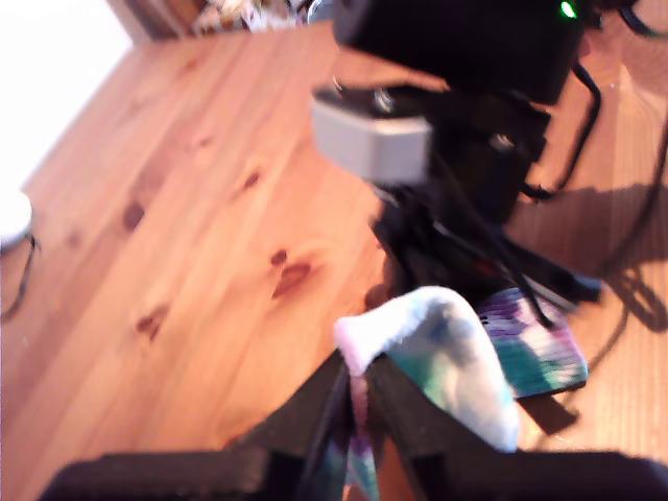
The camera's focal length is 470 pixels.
(1) Distance of point (22, 137) from the lens, in inches? Answer in JSON.
Solution: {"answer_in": 23.7}
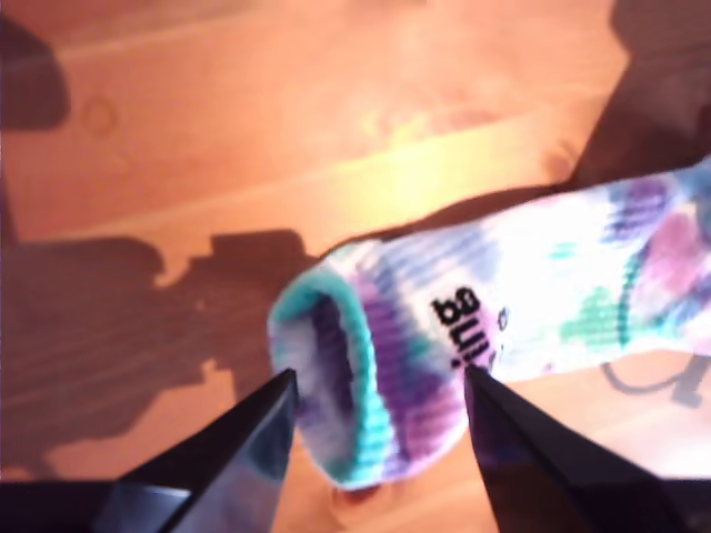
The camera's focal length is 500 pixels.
(2) Distance of point (531, 33) from the lens, in inches? Answer in JSON.
Solution: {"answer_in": 6.5}
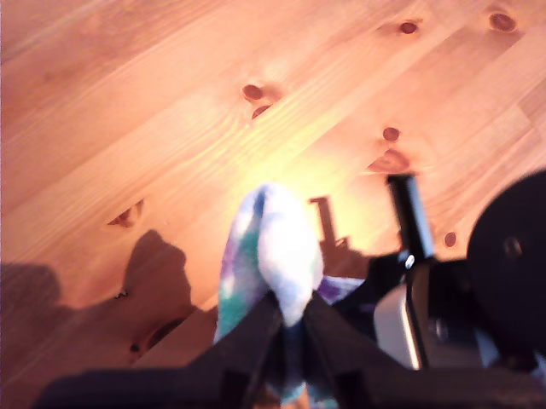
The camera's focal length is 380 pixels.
(3) Distance of point (111, 236) from the lens, in inches? Answer in JSON.
Solution: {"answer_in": 11.4}
